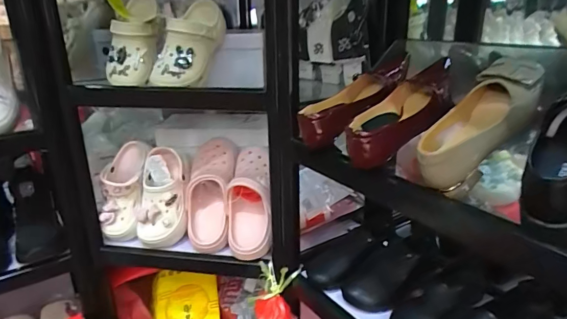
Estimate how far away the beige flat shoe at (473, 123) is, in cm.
51.1
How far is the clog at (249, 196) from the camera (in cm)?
87.4
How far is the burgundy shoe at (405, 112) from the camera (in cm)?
59.3
